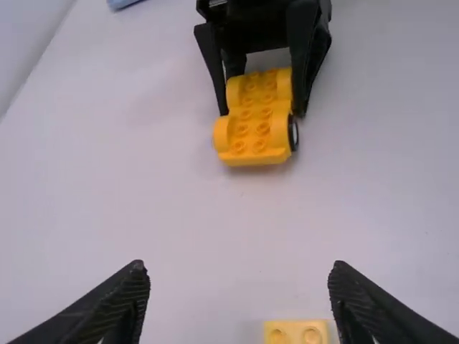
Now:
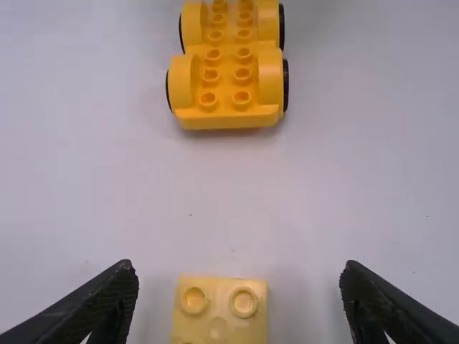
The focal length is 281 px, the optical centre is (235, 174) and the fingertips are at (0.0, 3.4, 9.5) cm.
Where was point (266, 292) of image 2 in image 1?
[326, 328]
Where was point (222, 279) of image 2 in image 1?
[294, 321]
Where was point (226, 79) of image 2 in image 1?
[251, 131]
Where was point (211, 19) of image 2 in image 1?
[247, 88]
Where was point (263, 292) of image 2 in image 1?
[324, 329]
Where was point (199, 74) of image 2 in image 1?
[234, 128]
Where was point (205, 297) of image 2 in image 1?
[284, 336]
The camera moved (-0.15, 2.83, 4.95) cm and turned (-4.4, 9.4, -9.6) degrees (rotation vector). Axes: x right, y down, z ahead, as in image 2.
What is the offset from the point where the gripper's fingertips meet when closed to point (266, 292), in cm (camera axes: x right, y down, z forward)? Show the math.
Same point in image 1: (326, 328)
Lens distortion: small
With the camera's turn undone = (326, 328) rotated by (4.4, -9.4, 9.6) degrees = (252, 305)
Parallax in x = 252 − 266 = -14 px
Pixels from centre = 252 − 235 = 17 px
Depth = (focal length × move right − pixels from centre × move ahead) ÷ parallax = (281 × (-0.15) − 17 × 4.95) ÷ (-14) = (-42.15 − 84.15) ÷ (-14) = -126.3 ÷ (-14) = 9.0 cm
Right of the camera = (x − centre x) × depth ÷ focal length = (266 − 235) × 9.0 ÷ 281 = 1.0 cm
Down from the camera = (y − centre y) × depth ÷ focal length = (292 − 174) × 9.0 ÷ 281 = 3.8 cm
Offset = (right, down, depth) − fingertips = (1.0, 3.8, 9.0) − (0.0, 3.4, 9.5) = (1.0, 0.4, -0.5) cm
Between the fingers? yes
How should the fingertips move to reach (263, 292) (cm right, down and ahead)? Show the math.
Same point in image 1: (324, 329)
Lens distortion: small
With the camera's turn undone = (324, 329) rotated by (4.4, -9.4, 9.6) degrees = (250, 306)
Parallax in y = 306 − 292 = 14 px
Pixels from centre = 306 − 174 = 132 px
Depth = (focal length × move down − pixels from centre × move ahead) ÷ parallax = (281 × 2.83 − 132 × 4.95) ÷ 14 = (795.23 − 653.4) ÷ 14 = 141.83 ÷ 14 = 10.1 cm
Right of the camera = (x − centre x) × depth ÷ focal length = (263 − 235) × 10.1 ÷ 281 = 1.0 cm
Down from the camera = (y − centre y) × depth ÷ focal length = (292 − 174) × 10.1 ÷ 281 = 4.2 cm
Offset = (right, down, depth) − fingertips = (1.0, 4.2, 10.1) − (0.0, 3.4, 9.5) = (1.0, 0.8, 0.6) cm
Between the fingers? maybe
